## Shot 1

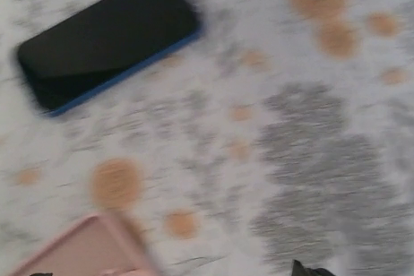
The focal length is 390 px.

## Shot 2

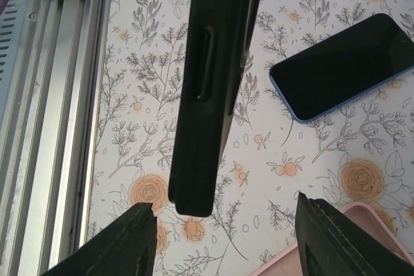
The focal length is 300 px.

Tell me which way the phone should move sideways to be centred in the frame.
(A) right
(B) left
B
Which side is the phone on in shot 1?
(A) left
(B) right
A
